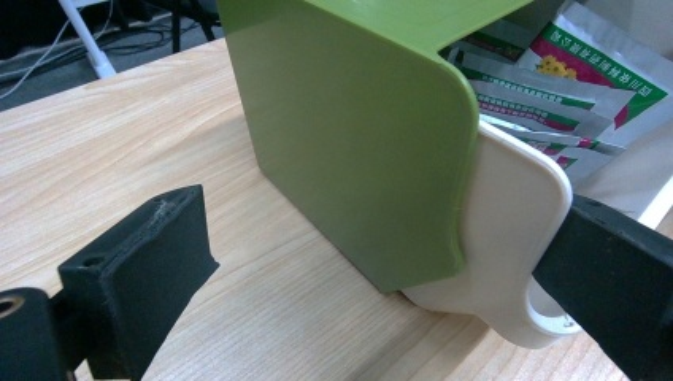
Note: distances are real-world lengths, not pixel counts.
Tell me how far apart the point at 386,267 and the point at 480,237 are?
6.8cm

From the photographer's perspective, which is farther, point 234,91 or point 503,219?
point 234,91

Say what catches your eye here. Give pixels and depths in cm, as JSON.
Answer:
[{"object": "green casing", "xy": [349, 143], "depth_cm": 12.6}]

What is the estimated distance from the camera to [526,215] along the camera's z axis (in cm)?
7.9

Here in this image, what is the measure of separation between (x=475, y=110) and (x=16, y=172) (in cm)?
30.2

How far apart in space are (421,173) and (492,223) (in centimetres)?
2.5

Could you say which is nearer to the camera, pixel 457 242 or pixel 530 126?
pixel 457 242

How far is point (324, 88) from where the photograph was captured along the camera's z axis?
120 mm

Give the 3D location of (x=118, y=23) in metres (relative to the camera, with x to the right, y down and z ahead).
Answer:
(-1.053, -0.810, 1.647)

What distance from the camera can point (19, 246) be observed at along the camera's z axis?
200mm

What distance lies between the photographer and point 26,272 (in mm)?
190

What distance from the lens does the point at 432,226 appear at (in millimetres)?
112

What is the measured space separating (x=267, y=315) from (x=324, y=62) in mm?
123

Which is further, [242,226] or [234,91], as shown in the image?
[234,91]

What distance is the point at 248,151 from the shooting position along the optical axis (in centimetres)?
24.9

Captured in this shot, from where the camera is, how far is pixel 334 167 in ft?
0.479

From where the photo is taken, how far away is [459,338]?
162mm

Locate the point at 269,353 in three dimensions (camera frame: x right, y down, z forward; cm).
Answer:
(-3.2, 7.6, 16.0)
